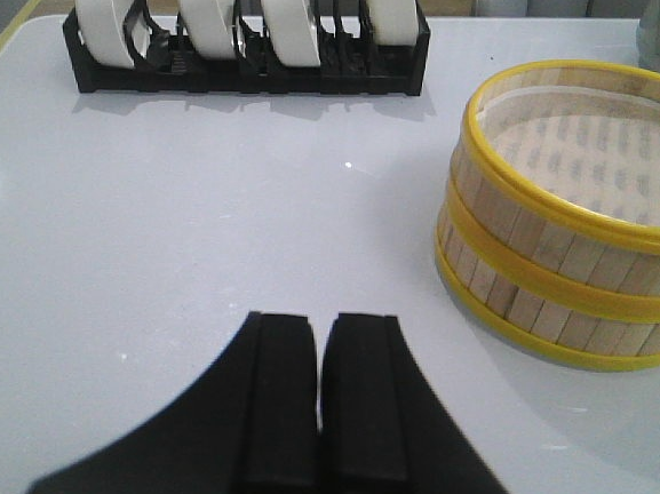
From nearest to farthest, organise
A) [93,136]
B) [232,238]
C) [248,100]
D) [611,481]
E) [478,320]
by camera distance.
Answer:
[611,481], [478,320], [232,238], [93,136], [248,100]

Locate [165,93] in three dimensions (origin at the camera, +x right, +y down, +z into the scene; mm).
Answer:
(-194, -181, 654)

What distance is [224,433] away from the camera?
7.7 cm

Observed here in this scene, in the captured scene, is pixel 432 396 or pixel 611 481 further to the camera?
pixel 611 481

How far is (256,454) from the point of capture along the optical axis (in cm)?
7.7

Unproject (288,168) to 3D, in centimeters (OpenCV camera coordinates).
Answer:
(-4.2, -7.9, 56.3)

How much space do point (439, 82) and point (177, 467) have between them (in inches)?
27.22

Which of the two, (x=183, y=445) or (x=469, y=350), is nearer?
(x=183, y=445)

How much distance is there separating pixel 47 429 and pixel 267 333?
315 mm

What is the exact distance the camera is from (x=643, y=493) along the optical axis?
34.6 centimetres

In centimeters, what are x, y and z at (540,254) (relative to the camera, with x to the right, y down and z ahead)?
(13.5, 0.5, 36.3)

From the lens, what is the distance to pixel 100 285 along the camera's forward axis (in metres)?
0.441

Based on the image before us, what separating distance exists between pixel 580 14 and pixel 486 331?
81.4 cm

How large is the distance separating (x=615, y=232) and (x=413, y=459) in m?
0.295

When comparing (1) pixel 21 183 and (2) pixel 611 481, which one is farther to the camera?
(1) pixel 21 183

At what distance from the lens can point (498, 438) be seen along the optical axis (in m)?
0.367

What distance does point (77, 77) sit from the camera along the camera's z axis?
0.632 metres

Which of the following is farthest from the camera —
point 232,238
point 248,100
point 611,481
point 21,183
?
point 248,100

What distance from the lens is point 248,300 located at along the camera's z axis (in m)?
0.438

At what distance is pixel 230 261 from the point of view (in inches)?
18.36

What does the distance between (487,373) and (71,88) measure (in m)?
0.557

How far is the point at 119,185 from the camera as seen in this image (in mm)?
529

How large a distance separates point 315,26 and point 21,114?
36.1 cm
